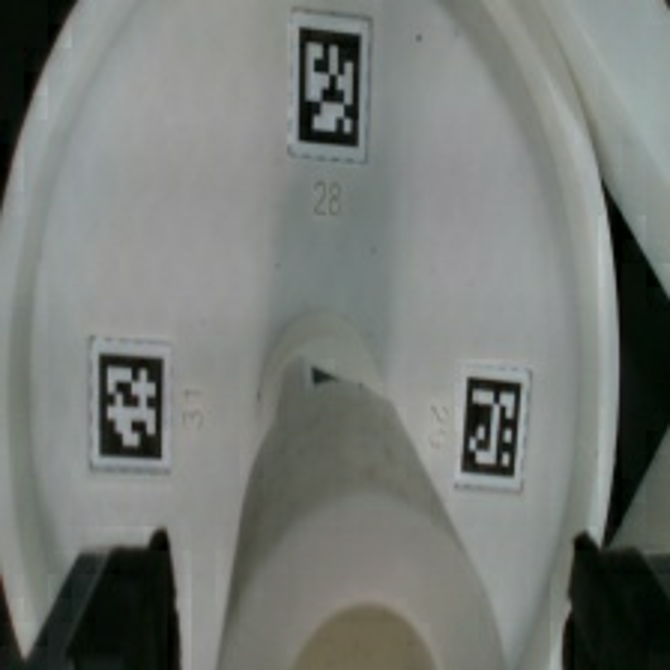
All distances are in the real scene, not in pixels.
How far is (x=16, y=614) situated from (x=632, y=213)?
0.727ft

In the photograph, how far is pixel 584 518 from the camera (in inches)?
6.67

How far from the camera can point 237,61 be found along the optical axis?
0.151 metres

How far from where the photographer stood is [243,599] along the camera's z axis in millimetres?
65

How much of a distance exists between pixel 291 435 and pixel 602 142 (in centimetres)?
12.5

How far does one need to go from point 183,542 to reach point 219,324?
1.79 inches

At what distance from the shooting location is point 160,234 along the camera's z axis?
154 millimetres

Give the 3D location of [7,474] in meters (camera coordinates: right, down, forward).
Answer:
(-0.105, 0.026, 0.149)

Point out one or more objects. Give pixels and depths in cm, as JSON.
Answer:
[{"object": "post", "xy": [345, 495], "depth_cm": 6.5}, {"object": "disc", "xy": [180, 240], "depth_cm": 15.5}]

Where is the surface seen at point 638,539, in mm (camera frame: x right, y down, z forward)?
(113, 45, 179)

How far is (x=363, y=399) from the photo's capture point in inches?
3.67

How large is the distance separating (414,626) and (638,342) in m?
0.152

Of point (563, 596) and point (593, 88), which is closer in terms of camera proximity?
point (593, 88)

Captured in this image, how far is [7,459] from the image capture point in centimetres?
14.8

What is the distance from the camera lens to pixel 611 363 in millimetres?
163

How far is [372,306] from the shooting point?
0.536 feet
